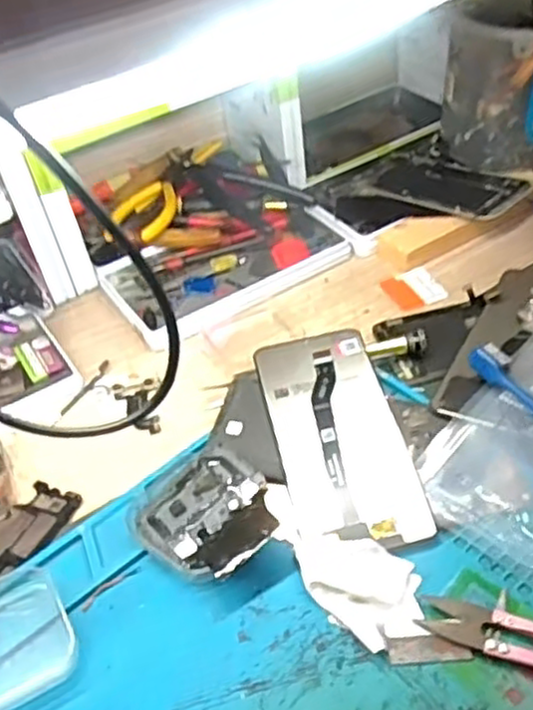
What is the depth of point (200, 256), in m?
0.57
